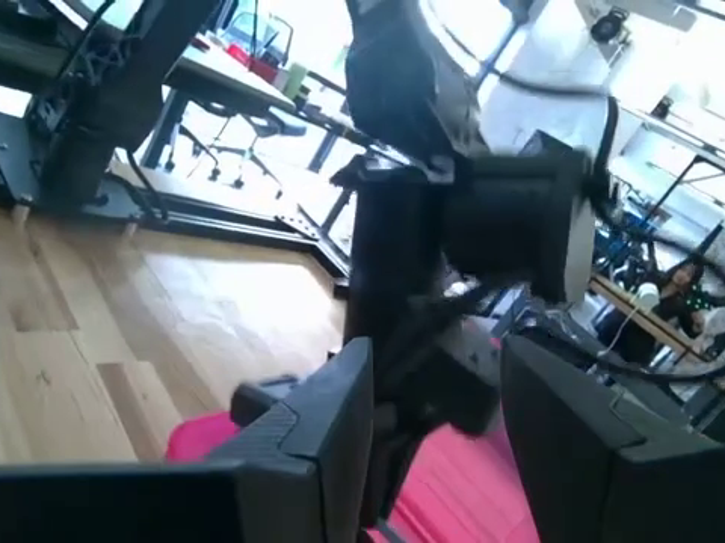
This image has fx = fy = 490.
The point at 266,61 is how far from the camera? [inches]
95.9 in.

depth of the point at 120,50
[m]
0.460 m.

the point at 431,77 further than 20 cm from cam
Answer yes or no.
Yes.

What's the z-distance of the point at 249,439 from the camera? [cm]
6.4 cm.

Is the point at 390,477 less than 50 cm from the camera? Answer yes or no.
Yes.

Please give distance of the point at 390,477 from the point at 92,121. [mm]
445 mm.

